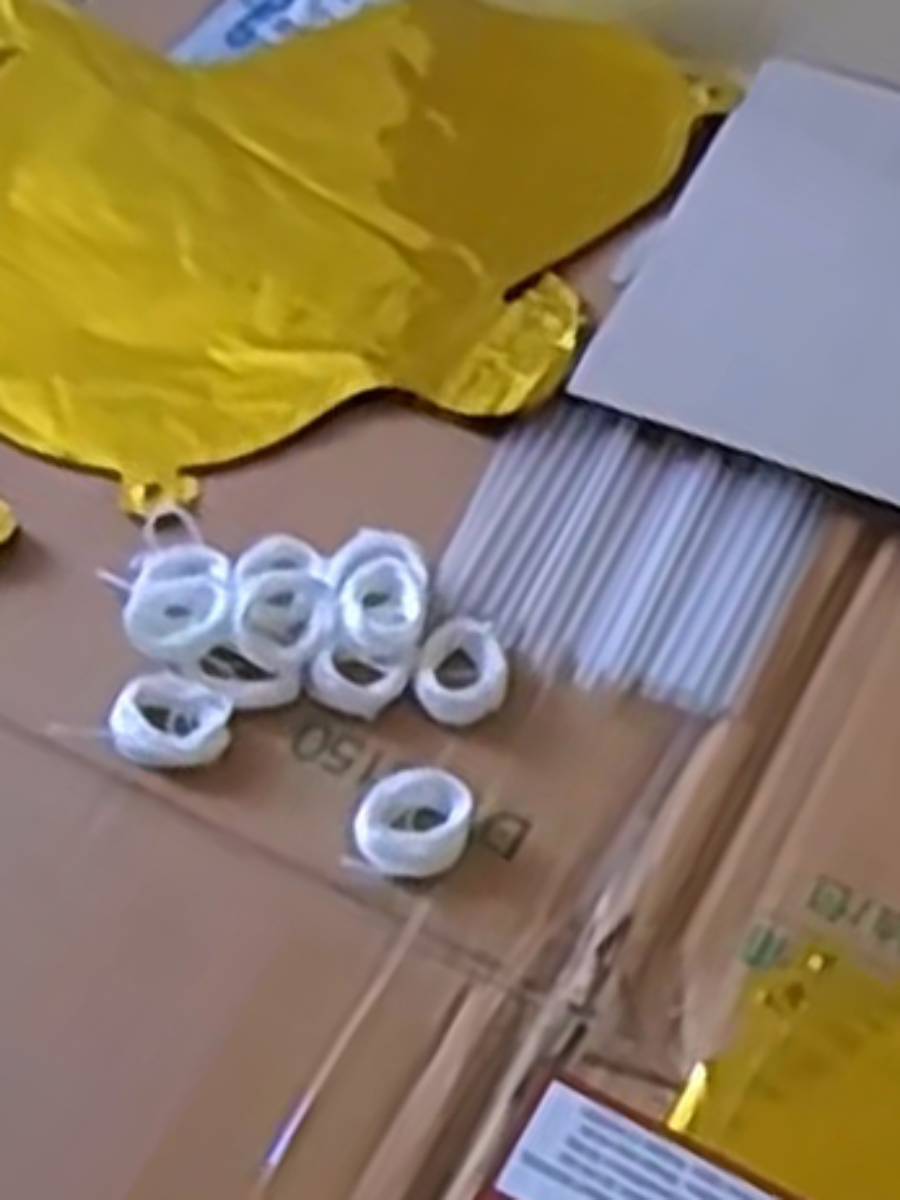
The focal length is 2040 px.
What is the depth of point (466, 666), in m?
0.513
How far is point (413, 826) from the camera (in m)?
0.485
